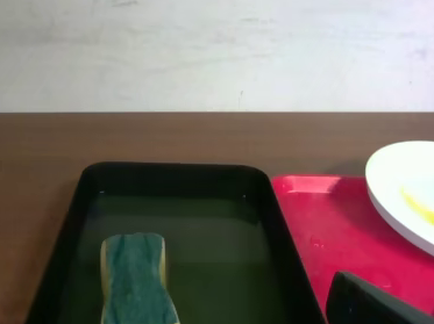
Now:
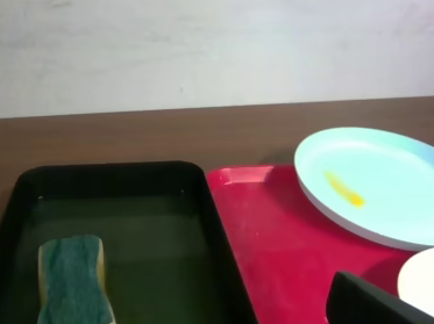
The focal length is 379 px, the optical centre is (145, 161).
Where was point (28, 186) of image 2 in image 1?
[91, 180]
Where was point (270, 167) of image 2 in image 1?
[336, 178]
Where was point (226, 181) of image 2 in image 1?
[289, 189]
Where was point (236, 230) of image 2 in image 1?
[301, 241]
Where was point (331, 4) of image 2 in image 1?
[411, 8]
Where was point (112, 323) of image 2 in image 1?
[176, 323]
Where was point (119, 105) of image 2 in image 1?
[177, 105]
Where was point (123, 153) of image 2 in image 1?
[182, 154]
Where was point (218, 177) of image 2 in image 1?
[281, 184]
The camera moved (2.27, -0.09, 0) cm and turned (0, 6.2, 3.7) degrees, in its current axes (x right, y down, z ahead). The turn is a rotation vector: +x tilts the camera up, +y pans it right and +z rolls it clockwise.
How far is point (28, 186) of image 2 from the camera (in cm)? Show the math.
Match in image 1: (91, 180)
Lens distortion: small
Without the rotation = (91, 180) rotated by (0, -6.2, -3.7) degrees = (50, 185)
Disparity in x = 50 − 28 = 22 px
Pixels from centre = 50 − 145 = -95 px
Depth = (focal length × move right − pixels from centre × move ahead) ÷ disparity = (379 × 2.27 − (-95) × 0) ÷ 22 = (860.33 − 0) ÷ 22 = 860.33 ÷ 22 = 39.1 cm
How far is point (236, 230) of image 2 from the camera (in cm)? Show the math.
Match in image 1: (301, 241)
Lens distortion: small
Without the rotation = (301, 241) rotated by (0, -6.2, -3.7) degrees = (260, 229)
Disparity in x = 260 − 236 = 24 px
Pixels from centre = 260 − 145 = 115 px
Depth = (focal length × move right − pixels from centre × move ahead) ÷ disparity = (379 × 2.27 − 115 × 0) ÷ 24 = (860.33 − 0) ÷ 24 = 860.33 ÷ 24 = 35.8 cm
